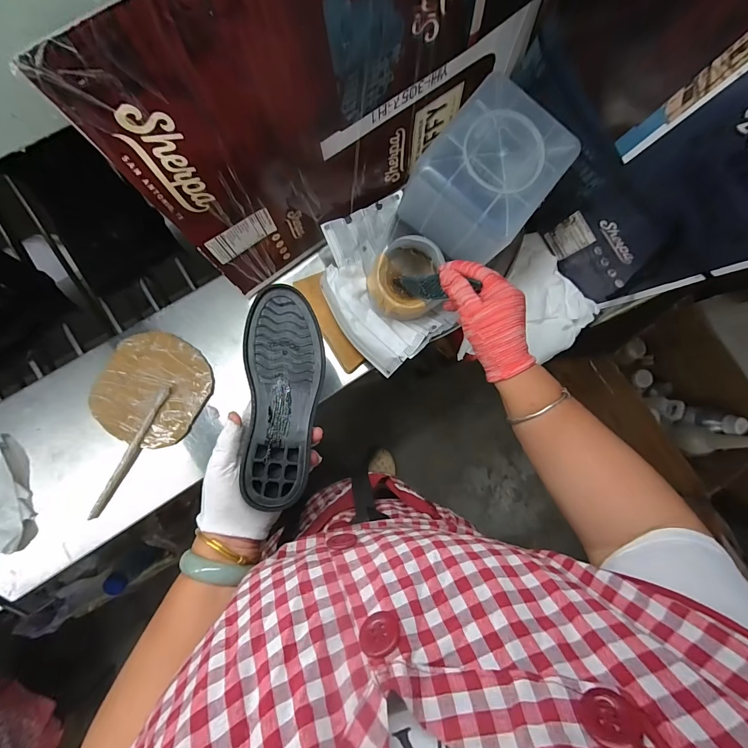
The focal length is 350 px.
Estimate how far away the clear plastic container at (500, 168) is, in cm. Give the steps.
Endpoints: (539, 104), (429, 240)
Real size ~ 20.7 cm
Size in the image = sqrt((539 - 429)**2 + (240 - 104)**2) = 175 px
Depth = focal length * real size / size in the image = 350 * 20.7 / 175 = 41.4 cm
